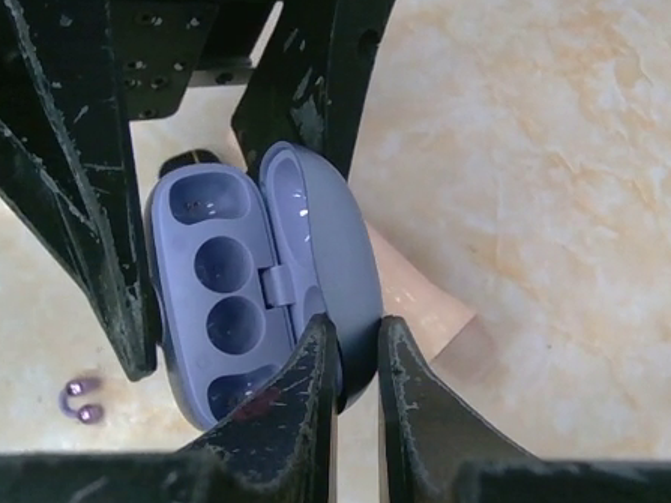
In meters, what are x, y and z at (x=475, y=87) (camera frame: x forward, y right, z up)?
(0.494, 0.109, 0.127)

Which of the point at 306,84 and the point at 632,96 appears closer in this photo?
the point at 306,84

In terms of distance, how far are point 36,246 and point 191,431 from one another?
0.532 ft

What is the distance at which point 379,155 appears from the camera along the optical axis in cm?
47.7

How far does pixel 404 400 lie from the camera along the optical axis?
0.308 feet

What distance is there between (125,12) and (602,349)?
395 millimetres

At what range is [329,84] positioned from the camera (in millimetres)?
166

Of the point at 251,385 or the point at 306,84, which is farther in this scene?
the point at 306,84

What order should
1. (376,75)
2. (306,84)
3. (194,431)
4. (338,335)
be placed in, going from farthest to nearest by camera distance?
(376,75) → (194,431) → (306,84) → (338,335)

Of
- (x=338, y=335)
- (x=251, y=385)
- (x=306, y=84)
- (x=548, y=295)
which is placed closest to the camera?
(x=338, y=335)

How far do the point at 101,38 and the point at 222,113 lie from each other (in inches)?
13.76

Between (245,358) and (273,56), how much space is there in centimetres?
8.6

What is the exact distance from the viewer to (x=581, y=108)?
0.49 meters

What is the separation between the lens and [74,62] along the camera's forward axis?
13.5 cm

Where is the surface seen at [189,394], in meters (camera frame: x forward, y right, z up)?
(0.145, -0.031, -0.031)

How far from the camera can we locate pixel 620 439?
17.03 inches

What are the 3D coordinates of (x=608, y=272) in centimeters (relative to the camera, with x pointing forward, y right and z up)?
(46.2, 20.0, -1.5)

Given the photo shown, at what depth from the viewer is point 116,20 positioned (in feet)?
0.53

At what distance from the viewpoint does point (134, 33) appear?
16.9 centimetres

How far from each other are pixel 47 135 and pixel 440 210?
1.115ft

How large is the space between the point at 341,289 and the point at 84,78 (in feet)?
0.23

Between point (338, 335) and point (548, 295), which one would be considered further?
point (548, 295)

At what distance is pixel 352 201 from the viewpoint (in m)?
0.15
